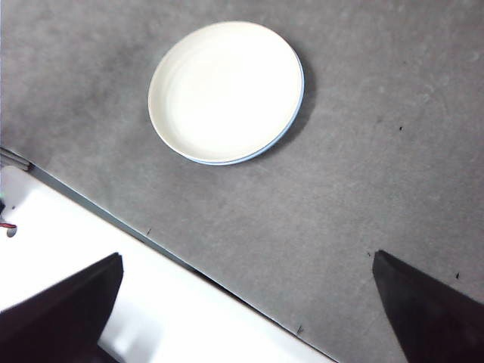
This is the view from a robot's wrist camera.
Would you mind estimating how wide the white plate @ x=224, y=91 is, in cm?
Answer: 20.0 cm
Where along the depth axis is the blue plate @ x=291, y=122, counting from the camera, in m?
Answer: 0.401 m
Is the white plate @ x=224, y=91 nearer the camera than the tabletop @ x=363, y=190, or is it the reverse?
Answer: The tabletop
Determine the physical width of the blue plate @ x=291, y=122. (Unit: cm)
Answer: 20.0 cm
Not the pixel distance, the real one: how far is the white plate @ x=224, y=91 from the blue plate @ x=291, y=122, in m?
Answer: 0.116 m
